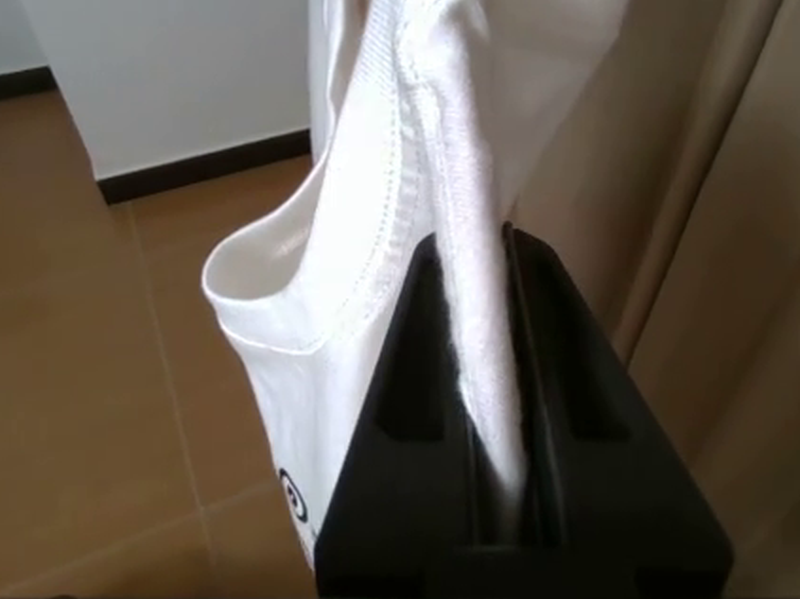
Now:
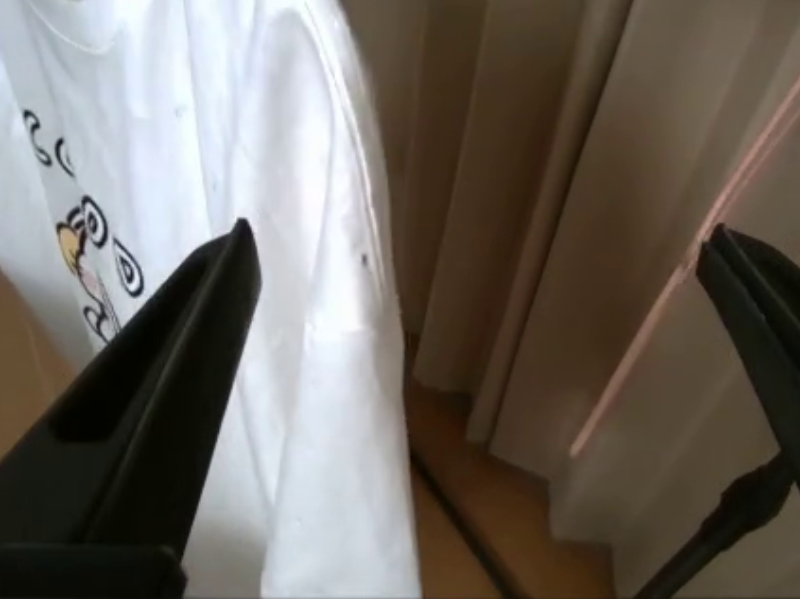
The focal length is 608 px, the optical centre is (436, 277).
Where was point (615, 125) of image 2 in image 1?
[754, 138]
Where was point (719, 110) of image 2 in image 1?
out of view
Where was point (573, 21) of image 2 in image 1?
[710, 28]
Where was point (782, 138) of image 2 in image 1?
out of view
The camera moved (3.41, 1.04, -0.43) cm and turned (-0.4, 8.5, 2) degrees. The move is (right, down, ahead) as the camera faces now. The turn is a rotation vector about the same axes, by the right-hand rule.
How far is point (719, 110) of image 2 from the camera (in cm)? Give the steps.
Match in image 1: out of view, so can't triangulate
Depth ≈ 64.6 cm
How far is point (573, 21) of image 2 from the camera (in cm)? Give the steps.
Match in image 1: (710, 28)
Lens distortion: small
Without the rotation = (710, 28) rotated by (0.4, -8.5, -2) degrees = (600, 29)
Disparity in x = 600 − 573 = 27 px
Pixels from centre = 600 − 436 = 164 px
Depth = (focal length × move right − pixels from centre × move ahead) ÷ disparity = (608 × 3.41 − 164 × (-0.43)) ÷ 27 = (2073.28 − (-70.52)) ÷ 27 = 2143.8 ÷ 27 = 79.4 cm
